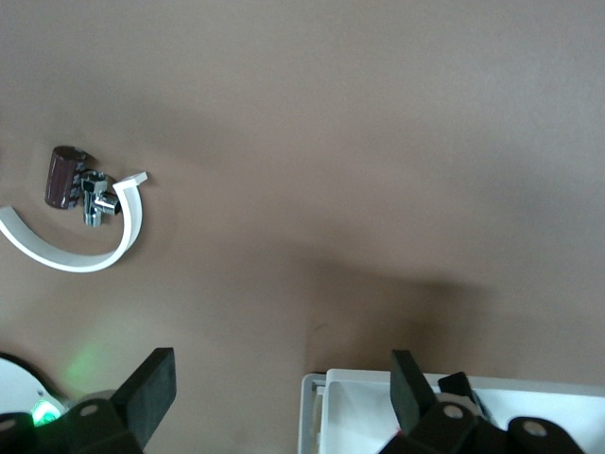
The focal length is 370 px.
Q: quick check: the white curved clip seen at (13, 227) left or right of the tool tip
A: left
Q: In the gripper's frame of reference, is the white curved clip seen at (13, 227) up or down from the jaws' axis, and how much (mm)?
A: up by 45
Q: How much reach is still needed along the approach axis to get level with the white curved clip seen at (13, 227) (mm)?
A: 245
